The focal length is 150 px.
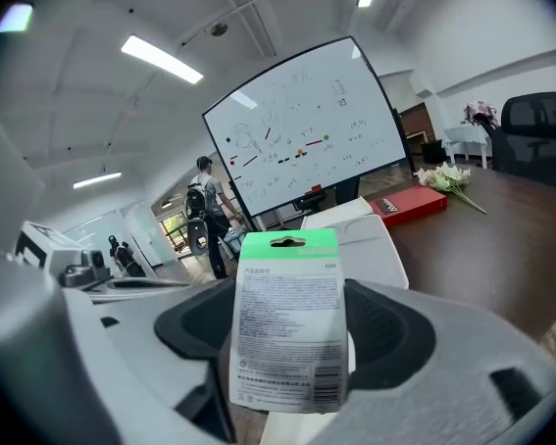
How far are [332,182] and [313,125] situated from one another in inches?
14.96

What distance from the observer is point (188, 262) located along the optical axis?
13.740 ft

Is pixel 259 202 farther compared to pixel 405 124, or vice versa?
pixel 405 124

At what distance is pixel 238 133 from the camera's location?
2.992 feet

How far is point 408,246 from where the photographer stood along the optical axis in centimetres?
29.4

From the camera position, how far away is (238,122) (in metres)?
0.876

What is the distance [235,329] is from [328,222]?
44.8cm

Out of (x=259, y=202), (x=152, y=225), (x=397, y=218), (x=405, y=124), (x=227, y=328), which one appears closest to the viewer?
(x=227, y=328)

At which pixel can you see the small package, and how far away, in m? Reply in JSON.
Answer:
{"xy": [288, 320], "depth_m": 0.079}

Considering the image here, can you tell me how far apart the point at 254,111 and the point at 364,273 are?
3.489 feet

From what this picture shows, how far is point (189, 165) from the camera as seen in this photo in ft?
11.084

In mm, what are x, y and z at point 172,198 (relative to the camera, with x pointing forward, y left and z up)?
(4228, 3448, 718)

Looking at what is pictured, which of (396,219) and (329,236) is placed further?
(396,219)

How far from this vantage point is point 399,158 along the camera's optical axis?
699 mm

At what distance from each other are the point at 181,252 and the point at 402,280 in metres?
6.208

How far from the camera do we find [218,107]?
0.862m

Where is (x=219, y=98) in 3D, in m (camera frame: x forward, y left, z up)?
(2.545, 1.365, 2.728)

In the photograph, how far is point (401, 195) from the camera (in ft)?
1.458
